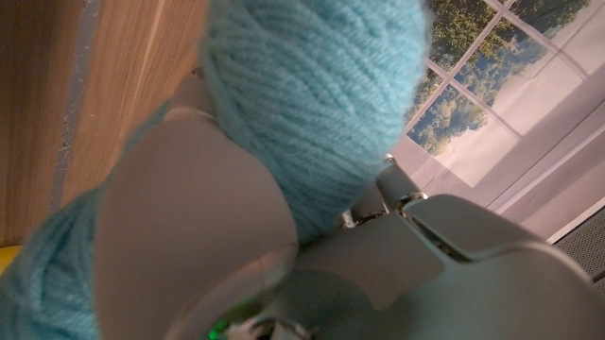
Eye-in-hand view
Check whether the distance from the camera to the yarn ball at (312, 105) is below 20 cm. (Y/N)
Y

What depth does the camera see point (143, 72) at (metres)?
approx. 0.386 m

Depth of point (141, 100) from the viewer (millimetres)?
approx. 417 mm

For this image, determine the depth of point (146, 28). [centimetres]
approx. 34.4 cm

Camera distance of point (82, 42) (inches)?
approx. 11.0 in

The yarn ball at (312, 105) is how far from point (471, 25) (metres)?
approx. 0.536 m

